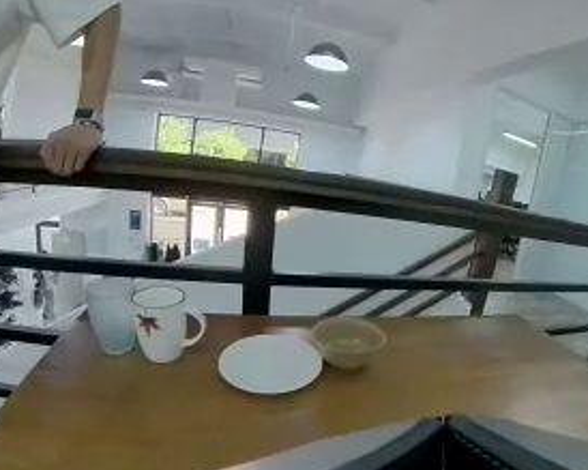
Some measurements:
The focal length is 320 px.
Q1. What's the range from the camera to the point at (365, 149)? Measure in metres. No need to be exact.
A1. That's 5.02 metres.

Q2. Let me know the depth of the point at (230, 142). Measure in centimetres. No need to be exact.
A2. Roughly 508 centimetres.

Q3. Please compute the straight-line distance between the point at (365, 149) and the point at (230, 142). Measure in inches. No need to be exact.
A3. Roughly 80 inches in a straight line.

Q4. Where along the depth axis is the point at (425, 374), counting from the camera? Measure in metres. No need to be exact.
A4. That's 0.46 metres.

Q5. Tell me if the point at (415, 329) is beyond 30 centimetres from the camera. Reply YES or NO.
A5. YES

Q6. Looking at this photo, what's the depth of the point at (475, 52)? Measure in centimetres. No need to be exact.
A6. Approximately 236 centimetres.

